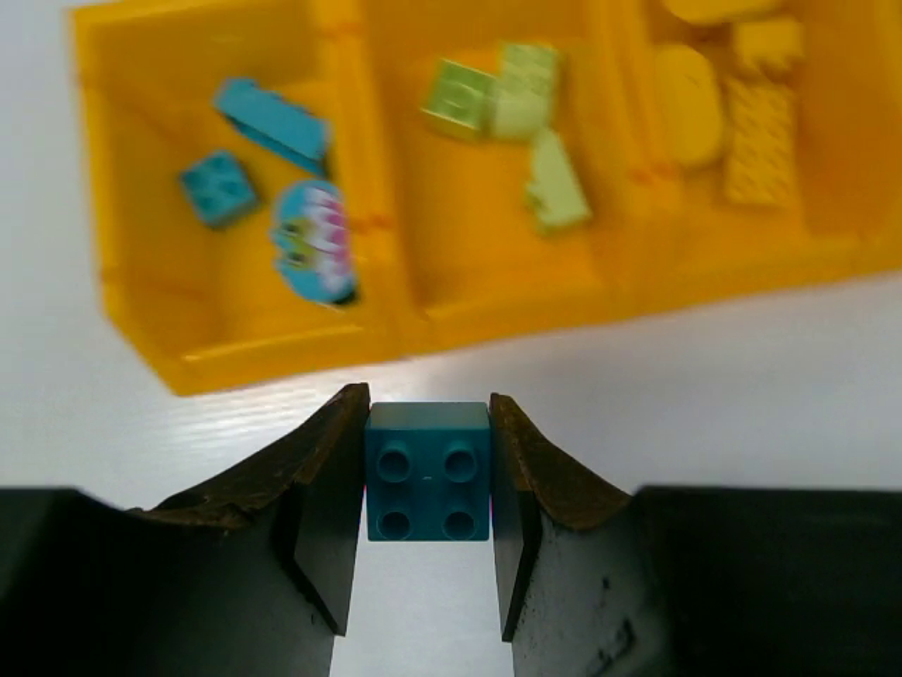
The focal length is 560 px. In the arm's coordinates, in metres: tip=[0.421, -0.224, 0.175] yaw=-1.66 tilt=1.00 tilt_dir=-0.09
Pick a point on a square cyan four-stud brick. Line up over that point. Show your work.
Square cyan four-stud brick: at (427, 447)
Spot straight below the gripper: (428, 405)
Error right in the picture ≈ 0.001 m
Error up in the picture ≈ -0.011 m
Picture right, in the arm's axes = (cos(yaw), sin(yaw)) = (cos(-1.66), sin(-1.66)) = (-0.089, -0.996)
Picture up, in the arm's axes = (-sin(yaw), cos(yaw)) = (0.996, -0.089)
Move = error right * picture right + error up * picture up = 0.001 * (-0.089, -0.996) + (-0.011) * (0.996, -0.089) = (-0.011, 0.000) m
Target = tip + move = (0.421, -0.224) + (-0.011, 0.000) = (0.410, -0.224) m
Distance to move = sqrt((-0.011)^2 + 0.000^2) = 0.011 m
Lined up before moving (within 0.02 m)? 0.011 < 0.02, so yes
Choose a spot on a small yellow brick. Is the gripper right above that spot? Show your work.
Small yellow brick: at (758, 169)
Spot straight below the gripper: (428, 405)
Error right in the picture ≈ 0.165 m
Error up in the picture ≈ 0.123 m
Picture right, in the arm's axes = (cos(yaw), sin(yaw)) = (cos(-1.66), sin(-1.66)) = (-0.089, -0.996)
Picture up, in the arm's axes = (-sin(yaw), cos(yaw)) = (0.996, -0.089)
Move = error right * picture right + error up * picture up = 0.165 * (-0.089, -0.996) + 0.123 * (0.996, -0.089) = (0.108, -0.175) m
Target = tip + move = (0.421, -0.224) + (0.108, -0.175) = (0.529, -0.399) m
Distance to move = sqrt(0.108^2 + (-0.175)^2) = 0.206 m
Lined up (within 0.02 m)? 0.206 >= 0.02, so no
